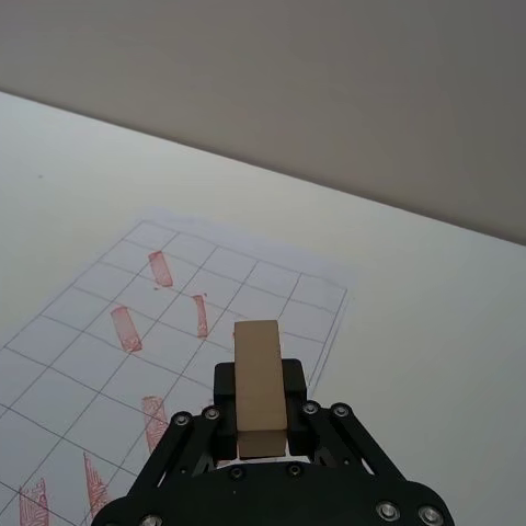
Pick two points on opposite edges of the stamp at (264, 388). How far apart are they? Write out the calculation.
Physical size ≈ 1.8 cm
Edge pixels: (234, 390), (285, 388)
Size in the image = √((285 - 234)² + (390 - 388)²) = 51 px
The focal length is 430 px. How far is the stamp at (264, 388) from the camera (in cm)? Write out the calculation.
Depth = focal length · physical size / size in the image = 430 · 1.8 / 51 = 15.2 cm
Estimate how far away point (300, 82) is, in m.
0.391
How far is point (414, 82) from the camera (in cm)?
34.7
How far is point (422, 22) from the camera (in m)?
0.321
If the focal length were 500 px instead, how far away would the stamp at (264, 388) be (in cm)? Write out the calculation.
Depth = focal length · physical size / size in the image = 500 · 1.8 / 51 = 17.6 cm
